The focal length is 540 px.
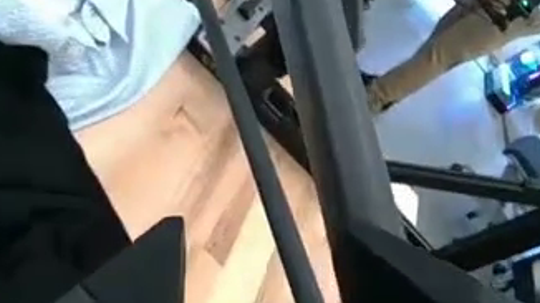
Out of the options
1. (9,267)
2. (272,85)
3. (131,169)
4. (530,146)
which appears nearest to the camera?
(9,267)

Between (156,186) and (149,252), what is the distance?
0.437m

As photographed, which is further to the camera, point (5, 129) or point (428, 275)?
point (5, 129)

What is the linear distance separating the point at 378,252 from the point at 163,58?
509 mm

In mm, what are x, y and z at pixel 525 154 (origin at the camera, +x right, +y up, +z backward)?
(1218, -16, -2693)

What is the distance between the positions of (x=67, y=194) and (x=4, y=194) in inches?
2.13

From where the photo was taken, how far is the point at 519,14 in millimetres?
2150

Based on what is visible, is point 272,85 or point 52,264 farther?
point 272,85

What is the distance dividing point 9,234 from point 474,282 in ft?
1.087

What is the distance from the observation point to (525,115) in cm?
430.6

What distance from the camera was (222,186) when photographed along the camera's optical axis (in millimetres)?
581

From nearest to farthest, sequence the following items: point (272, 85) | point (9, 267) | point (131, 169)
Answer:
point (9, 267) < point (131, 169) < point (272, 85)

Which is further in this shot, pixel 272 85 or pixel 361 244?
pixel 272 85

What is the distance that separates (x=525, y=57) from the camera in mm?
4338

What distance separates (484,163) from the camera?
3.673 meters

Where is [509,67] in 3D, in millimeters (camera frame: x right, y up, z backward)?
(1862, 663, -4390)

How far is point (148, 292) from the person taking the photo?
70 millimetres

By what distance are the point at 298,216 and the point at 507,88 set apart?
4.129 metres

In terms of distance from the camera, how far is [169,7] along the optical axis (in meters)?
0.596

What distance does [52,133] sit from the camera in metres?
0.424

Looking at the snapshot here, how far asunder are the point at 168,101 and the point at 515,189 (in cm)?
41.4

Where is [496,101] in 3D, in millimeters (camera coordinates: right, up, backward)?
(1757, 390, -4382)

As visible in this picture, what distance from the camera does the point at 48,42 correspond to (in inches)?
16.54
